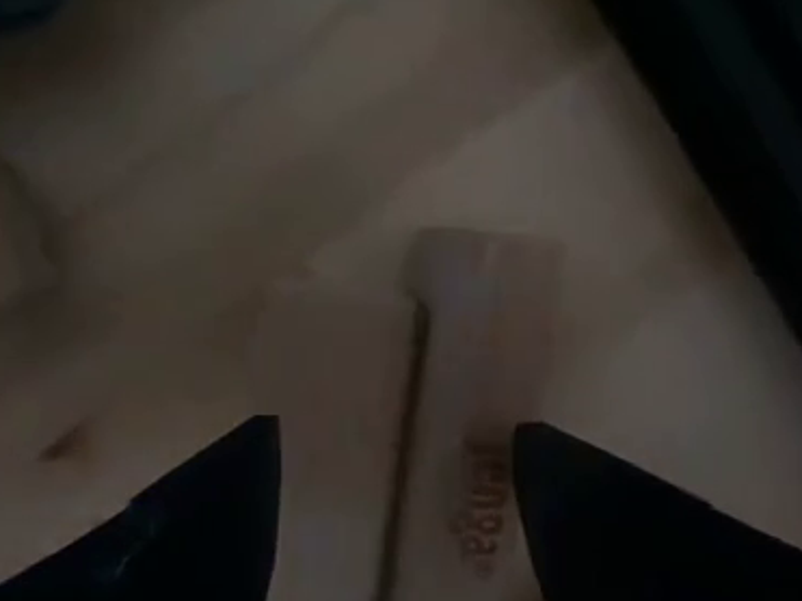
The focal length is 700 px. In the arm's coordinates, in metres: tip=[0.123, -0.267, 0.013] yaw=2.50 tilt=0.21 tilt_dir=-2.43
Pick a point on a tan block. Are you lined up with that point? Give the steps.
Tan block: pixel (474, 461)
Spot straight below the gripper: (403, 433)
Offset right in the image: about 0.011 m
Offset up in the image: about -0.003 m
Image right, in the arm's axes = (cos(yaw), sin(yaw)) = (cos(2.50), sin(2.50)) = (-0.801, 0.598)
Image up, in the arm's axes = (-sin(yaw), cos(yaw)) = (-0.598, -0.801)
Move = offset right * image right + offset up * image up = 0.011 * (-0.801, 0.598) + (-0.003) * (-0.598, -0.801) = (-0.007, 0.009) m
Target = tip + move = (0.123, -0.267) + (-0.007, 0.009) = (0.116, -0.258) m
Distance to move = sqrt((-0.007)^2 + 0.009^2) = 0.011 m
Lined up (within 0.02 m)? 0.011 < 0.02, so yes
